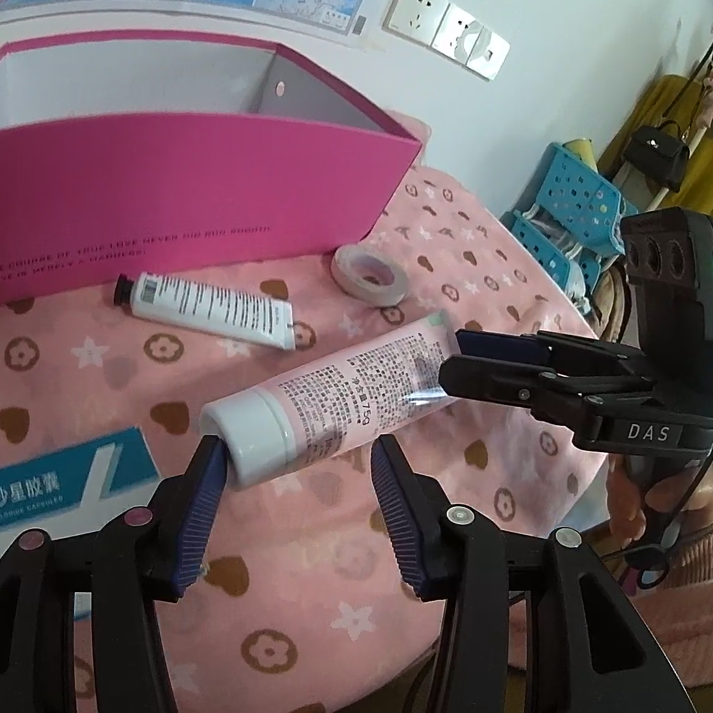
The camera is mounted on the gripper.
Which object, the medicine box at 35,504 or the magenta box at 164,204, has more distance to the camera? the magenta box
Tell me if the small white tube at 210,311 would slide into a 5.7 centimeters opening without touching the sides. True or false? true
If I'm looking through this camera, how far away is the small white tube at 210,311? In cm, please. approx. 19.3 centimeters
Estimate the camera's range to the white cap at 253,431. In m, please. approx. 0.115 meters
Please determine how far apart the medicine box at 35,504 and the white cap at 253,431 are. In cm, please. approx. 9.0 centimeters
